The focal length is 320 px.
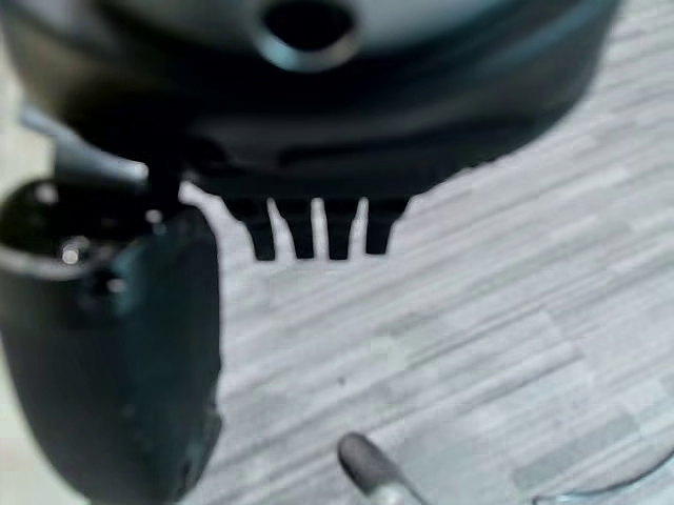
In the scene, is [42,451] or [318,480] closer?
[42,451]

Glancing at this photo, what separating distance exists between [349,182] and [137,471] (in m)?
0.095

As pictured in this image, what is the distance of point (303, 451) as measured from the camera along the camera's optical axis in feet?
1.808

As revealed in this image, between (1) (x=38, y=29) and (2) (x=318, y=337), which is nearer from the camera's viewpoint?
(1) (x=38, y=29)

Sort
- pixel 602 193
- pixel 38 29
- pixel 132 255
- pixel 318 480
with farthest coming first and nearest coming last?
pixel 602 193, pixel 318 480, pixel 132 255, pixel 38 29

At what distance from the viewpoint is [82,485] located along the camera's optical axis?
8.6cm

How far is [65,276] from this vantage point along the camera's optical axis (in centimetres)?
6.2

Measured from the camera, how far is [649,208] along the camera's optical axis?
0.720 m

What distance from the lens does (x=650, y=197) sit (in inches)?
28.84

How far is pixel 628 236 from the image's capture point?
695mm

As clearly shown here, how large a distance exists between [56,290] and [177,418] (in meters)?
0.047

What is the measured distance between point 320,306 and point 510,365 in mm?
375

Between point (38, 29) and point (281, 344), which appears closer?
point (38, 29)

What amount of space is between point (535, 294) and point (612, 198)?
1.083ft

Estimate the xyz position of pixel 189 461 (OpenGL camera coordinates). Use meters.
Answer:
(-0.045, -0.061, -0.098)

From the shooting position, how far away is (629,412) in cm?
54.7

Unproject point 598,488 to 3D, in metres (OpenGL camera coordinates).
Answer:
(0.423, -0.363, -0.504)

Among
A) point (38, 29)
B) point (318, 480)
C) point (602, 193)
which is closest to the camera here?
point (38, 29)

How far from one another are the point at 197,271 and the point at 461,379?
0.608m

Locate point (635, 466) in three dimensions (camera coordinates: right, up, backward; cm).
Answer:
(49.5, -33.5, -51.4)

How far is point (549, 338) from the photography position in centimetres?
61.0

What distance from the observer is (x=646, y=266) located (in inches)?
26.03

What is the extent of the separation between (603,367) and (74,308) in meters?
0.772
